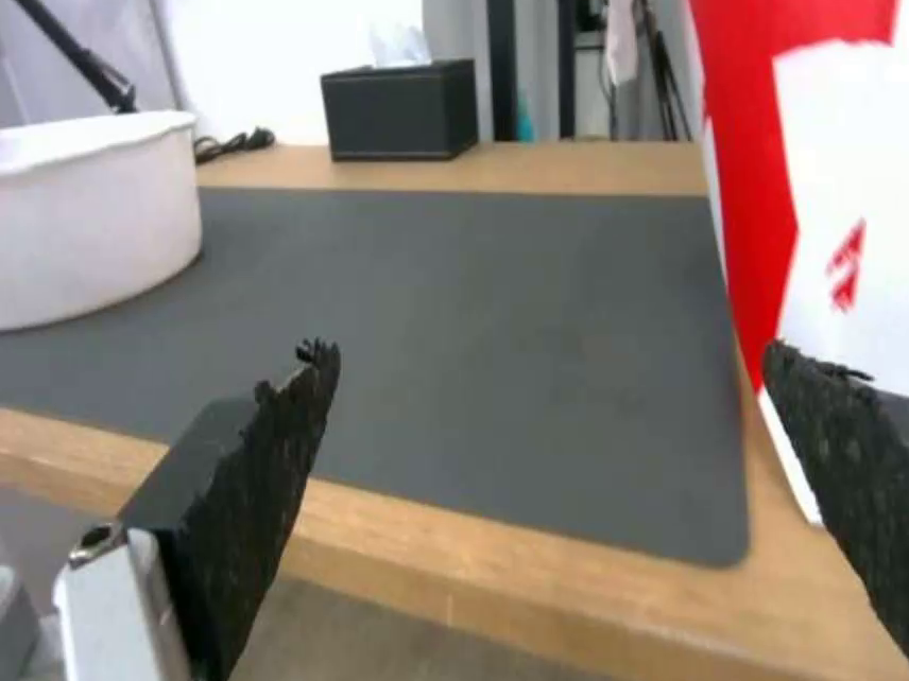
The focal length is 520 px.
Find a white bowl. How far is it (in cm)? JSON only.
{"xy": [101, 222], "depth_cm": 39.4}
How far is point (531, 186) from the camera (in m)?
0.619
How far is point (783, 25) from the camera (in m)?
0.184
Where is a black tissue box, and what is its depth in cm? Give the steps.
Pixel: (388, 114)
Opposite edges: (326, 119), (476, 107)
Size in pixels = sqrt((476 - 326)^2 + (119 - 107)^2) = 150 px
Physical size ≈ 22.9 cm
Depth = focal length * physical size / size in pixels = 520 * 22.9 / 150 = 79.4 cm
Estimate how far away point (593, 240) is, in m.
0.475
